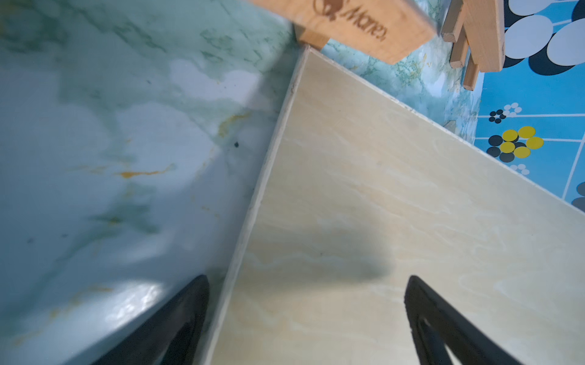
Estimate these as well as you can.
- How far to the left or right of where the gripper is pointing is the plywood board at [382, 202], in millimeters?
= right by 52
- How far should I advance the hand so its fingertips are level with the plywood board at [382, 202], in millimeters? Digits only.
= 47
